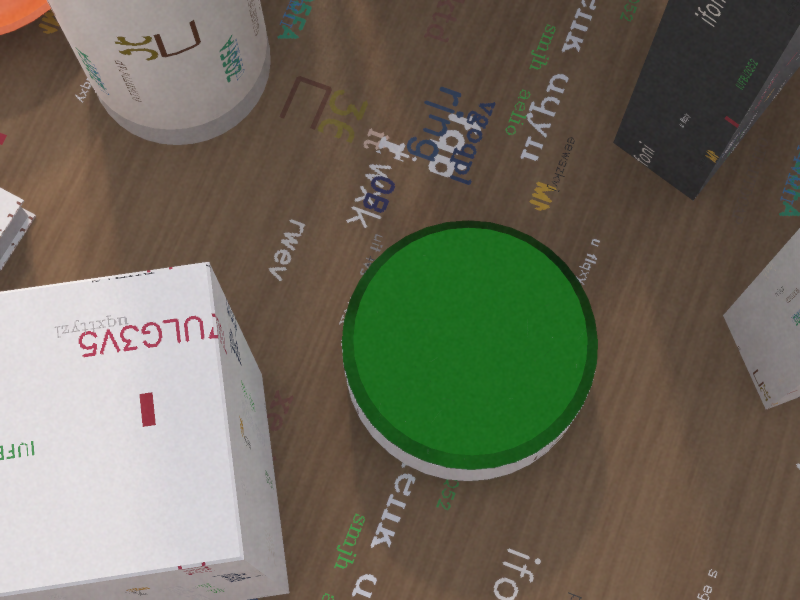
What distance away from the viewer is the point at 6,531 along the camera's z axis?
0.333m

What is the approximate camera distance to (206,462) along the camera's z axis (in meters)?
0.337

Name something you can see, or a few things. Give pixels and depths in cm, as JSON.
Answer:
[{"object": "can", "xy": [468, 349], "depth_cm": 44.9}]

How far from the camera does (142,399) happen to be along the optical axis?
342 mm

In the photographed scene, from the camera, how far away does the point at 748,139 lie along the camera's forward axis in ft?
1.661

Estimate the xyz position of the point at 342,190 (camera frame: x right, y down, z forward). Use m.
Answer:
(-0.021, -0.040, 0.501)

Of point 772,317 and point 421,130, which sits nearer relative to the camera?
point 772,317

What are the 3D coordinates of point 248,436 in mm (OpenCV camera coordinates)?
(-43, 39, 393)

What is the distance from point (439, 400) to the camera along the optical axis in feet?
1.459

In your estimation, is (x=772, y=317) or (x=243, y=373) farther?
(x=772, y=317)

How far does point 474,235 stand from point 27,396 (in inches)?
6.81

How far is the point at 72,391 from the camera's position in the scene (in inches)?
13.47

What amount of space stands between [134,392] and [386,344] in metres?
0.125

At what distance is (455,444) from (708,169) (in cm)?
13.0

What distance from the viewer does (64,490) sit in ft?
1.101

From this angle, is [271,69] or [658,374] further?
[271,69]

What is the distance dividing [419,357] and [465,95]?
115mm

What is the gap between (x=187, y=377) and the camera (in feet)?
1.126
